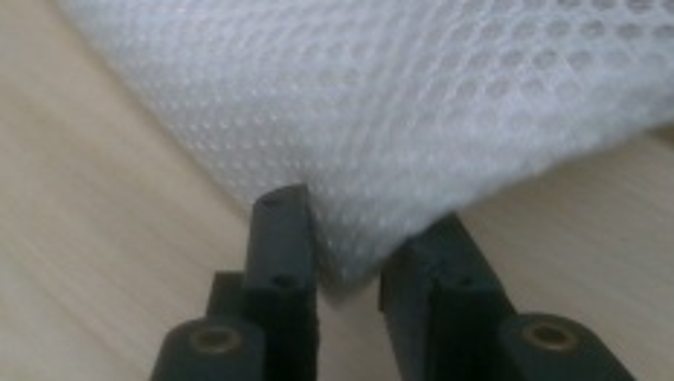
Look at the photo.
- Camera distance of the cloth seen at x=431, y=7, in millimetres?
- Approximately 99mm.
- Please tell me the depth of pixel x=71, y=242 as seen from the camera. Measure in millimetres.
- Approximately 147mm.
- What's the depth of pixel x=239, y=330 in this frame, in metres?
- Approximately 0.071m.
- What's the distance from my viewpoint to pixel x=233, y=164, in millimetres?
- Approximately 121mm.
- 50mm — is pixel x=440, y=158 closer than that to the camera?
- No.
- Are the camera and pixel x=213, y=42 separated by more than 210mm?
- No.
